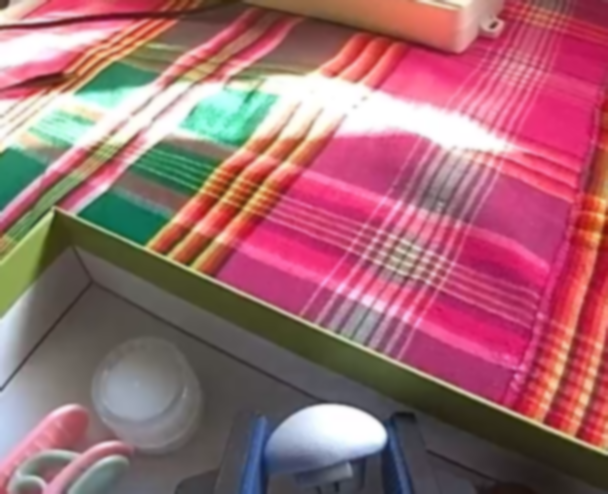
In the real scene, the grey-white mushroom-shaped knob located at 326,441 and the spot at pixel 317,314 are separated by 66 mm, point to point.
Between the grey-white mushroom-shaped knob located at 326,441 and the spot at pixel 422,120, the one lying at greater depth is the spot at pixel 422,120.
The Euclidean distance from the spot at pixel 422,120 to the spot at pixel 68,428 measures 174 mm.
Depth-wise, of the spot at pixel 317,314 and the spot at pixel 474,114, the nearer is the spot at pixel 317,314.
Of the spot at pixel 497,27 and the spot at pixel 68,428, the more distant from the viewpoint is the spot at pixel 497,27.
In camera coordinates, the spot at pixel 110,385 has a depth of 137 mm.
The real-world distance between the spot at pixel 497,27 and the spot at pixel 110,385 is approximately 256 mm.
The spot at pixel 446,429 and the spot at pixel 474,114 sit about 150 mm from each other.
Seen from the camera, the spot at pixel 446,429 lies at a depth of 119 mm.
